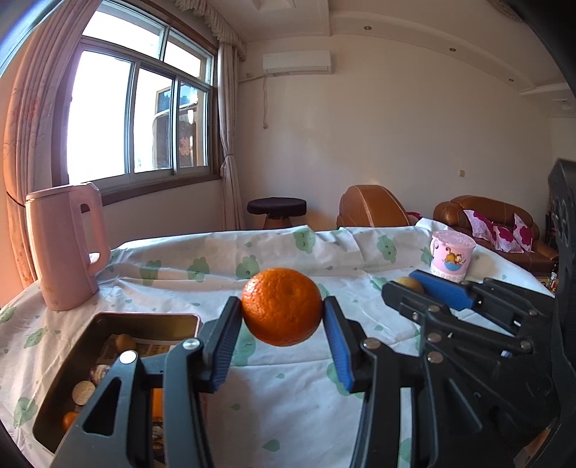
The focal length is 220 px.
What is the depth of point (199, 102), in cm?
183.3
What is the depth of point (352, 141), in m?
2.19
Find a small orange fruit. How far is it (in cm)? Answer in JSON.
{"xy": [280, 299], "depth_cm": 10.7}
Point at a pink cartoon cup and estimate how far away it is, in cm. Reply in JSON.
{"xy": [450, 247], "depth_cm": 32.8}
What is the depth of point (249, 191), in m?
2.56
